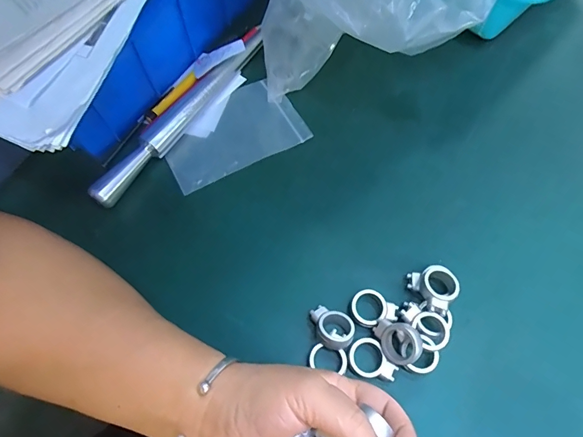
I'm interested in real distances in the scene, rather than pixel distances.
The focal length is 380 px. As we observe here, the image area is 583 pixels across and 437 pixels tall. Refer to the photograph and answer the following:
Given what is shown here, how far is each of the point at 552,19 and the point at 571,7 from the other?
1.30 inches

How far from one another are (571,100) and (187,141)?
1.203 ft

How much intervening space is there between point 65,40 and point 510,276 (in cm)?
36.4

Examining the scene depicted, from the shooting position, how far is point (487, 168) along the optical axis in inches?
13.14

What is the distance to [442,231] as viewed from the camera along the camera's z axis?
1.012ft

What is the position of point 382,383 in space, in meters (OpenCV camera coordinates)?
(0.062, 0.112, 0.257)

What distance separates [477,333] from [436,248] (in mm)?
68

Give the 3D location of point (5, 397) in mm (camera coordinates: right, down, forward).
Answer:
(-670, 418, 888)

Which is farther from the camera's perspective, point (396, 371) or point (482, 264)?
point (482, 264)

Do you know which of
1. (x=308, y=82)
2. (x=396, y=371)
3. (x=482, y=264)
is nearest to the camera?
(x=396, y=371)

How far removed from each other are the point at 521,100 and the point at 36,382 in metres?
0.450

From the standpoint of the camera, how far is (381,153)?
342mm

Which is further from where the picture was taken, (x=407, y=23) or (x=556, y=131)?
(x=556, y=131)

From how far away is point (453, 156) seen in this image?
0.339 m

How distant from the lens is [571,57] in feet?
1.265

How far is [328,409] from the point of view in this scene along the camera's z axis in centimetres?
19.1

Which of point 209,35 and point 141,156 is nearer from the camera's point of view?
point 141,156

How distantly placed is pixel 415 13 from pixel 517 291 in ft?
0.715

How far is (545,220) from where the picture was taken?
0.312 m

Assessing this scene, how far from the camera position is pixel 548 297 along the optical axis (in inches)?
11.23

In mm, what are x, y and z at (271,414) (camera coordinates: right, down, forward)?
(-10, 99, 193)

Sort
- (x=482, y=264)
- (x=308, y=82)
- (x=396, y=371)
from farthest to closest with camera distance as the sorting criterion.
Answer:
(x=308, y=82) → (x=482, y=264) → (x=396, y=371)

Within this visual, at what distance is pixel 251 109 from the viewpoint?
34.5 cm
